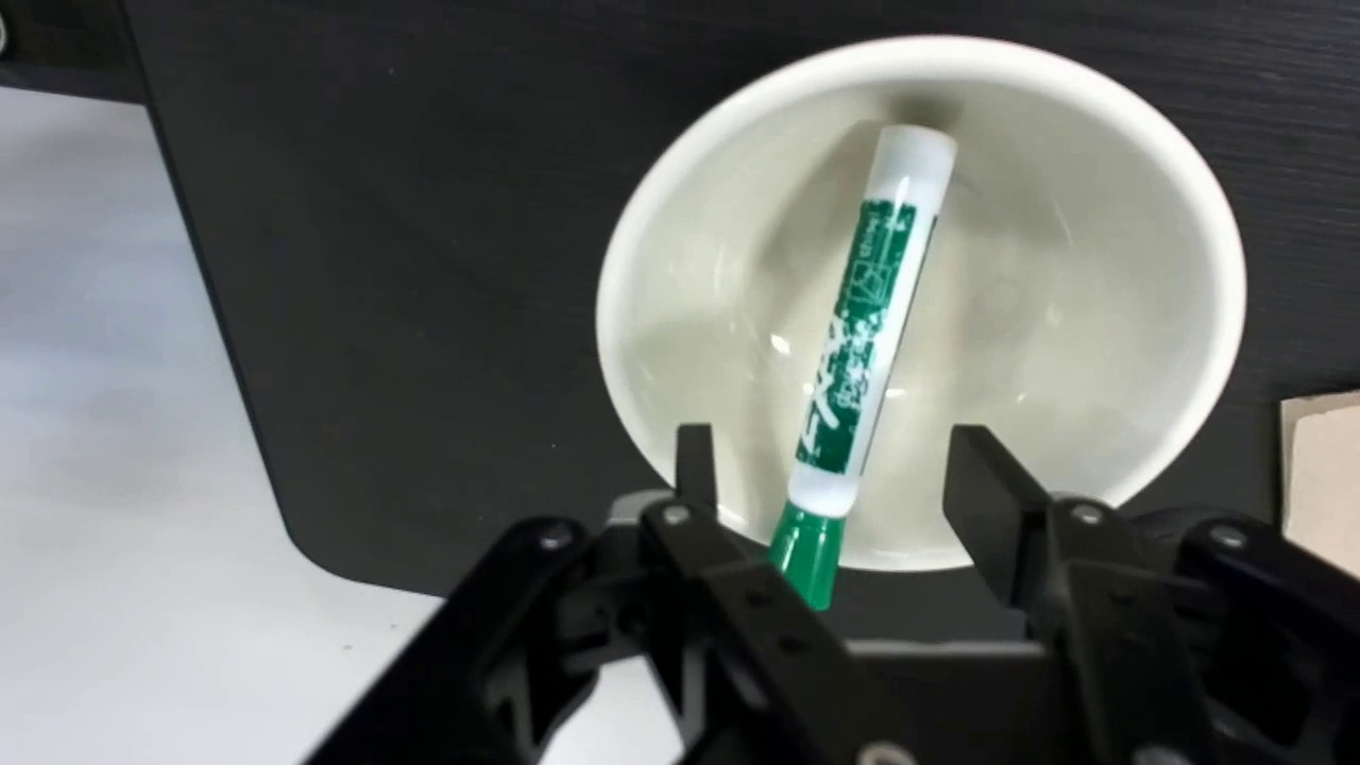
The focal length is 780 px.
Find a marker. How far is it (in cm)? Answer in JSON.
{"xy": [914, 157], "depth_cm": 15.6}
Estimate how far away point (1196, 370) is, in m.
0.156
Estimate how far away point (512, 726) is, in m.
0.092
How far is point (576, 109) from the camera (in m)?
0.203
